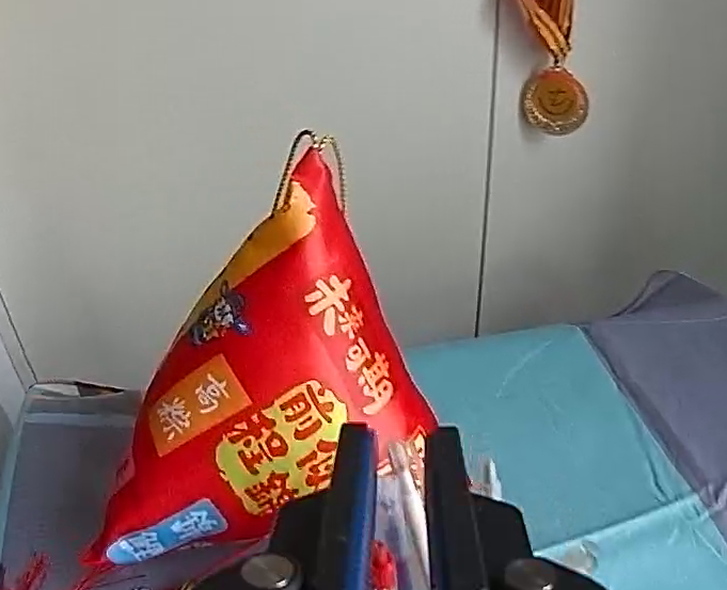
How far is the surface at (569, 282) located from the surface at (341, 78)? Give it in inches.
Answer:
Somewhere around 14 inches.
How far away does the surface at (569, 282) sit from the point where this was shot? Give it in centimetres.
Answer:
The camera is 73 centimetres from the surface at (569, 282).
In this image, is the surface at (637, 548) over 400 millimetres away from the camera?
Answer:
no
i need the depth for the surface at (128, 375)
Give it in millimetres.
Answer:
About 706 millimetres.
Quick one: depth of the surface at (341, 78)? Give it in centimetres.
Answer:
Looks like 55 centimetres.
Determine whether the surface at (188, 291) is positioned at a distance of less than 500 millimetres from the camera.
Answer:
no
